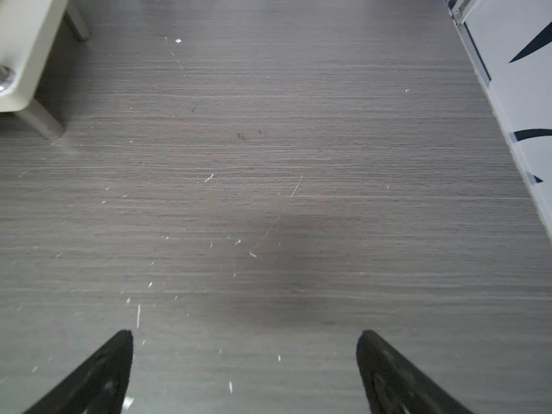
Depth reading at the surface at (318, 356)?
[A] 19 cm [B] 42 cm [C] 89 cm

A

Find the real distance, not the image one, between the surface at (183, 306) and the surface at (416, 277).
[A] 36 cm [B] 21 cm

B

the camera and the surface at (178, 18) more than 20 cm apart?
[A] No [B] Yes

B

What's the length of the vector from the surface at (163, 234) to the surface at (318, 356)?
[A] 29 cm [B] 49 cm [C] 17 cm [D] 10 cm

C

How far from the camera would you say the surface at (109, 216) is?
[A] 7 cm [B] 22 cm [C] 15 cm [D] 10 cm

B

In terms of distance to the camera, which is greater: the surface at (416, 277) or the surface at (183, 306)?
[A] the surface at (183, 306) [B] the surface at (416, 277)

B

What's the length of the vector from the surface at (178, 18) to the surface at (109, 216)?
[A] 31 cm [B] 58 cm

A

